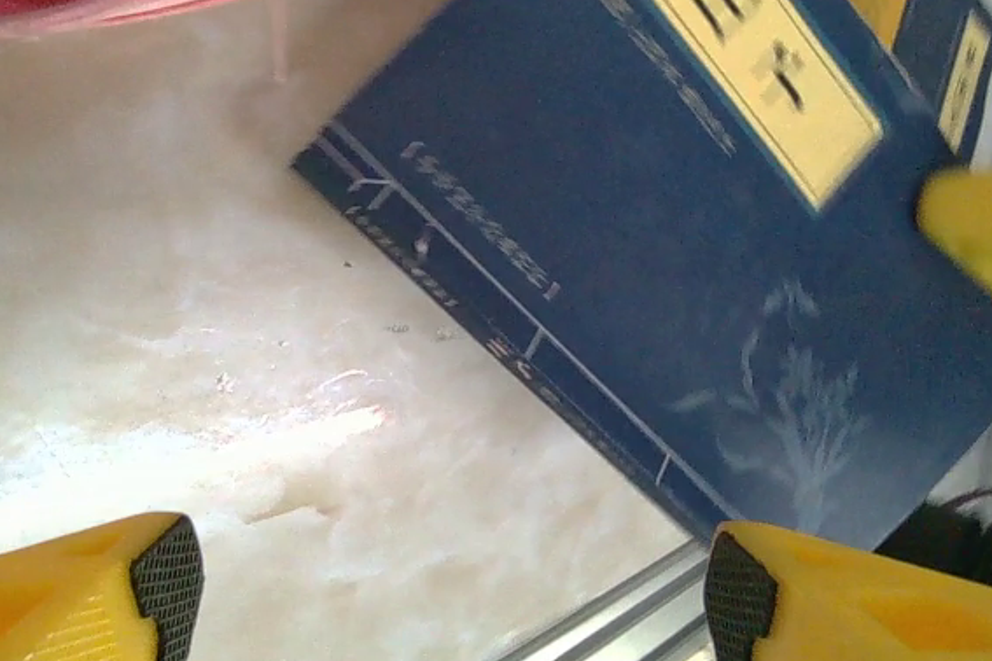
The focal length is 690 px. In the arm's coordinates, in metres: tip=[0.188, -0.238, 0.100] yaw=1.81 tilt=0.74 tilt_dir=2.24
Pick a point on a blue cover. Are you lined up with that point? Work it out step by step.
Blue cover: at (651, 228)
Where the gripper would land, going straight down: (209, 397)
Gap right in the image ≈ 0.092 m
Gap up in the image ≈ 0.038 m
Image right, in the arm's axes = (cos(yaw), sin(yaw)) = (cos(1.81), sin(1.81)) = (-0.237, 0.972)
Image up, in the arm's axes = (-sin(yaw), cos(yaw)) = (-0.972, -0.237)
Move = gap right × image right + gap up × image up = 0.092 × (-0.237, 0.972) + 0.038 × (-0.972, -0.237) = (-0.059, 0.080) m
Target = tip + move = (0.188, -0.238) + (-0.059, 0.080) = (0.129, -0.158) m
Distance to move = √((-0.059)² + 0.080²) = 0.099 m
Lined up (within 0.02 m)? 0.099 ≥ 0.02, so no
